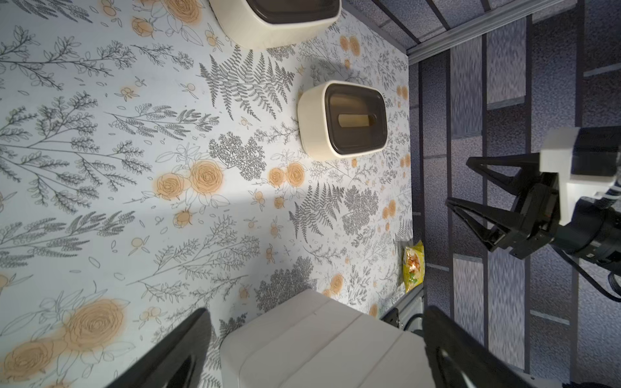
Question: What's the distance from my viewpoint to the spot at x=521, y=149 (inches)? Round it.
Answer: Maybe 23 inches.

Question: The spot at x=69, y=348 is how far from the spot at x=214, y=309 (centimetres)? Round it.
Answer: approx 13 centimetres

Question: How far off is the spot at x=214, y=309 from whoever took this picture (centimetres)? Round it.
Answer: Maybe 29 centimetres.

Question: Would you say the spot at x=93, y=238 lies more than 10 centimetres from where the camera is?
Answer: Yes.

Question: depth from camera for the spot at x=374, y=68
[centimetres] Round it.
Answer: It's 56 centimetres away.

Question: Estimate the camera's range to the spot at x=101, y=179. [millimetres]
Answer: 214 millimetres.

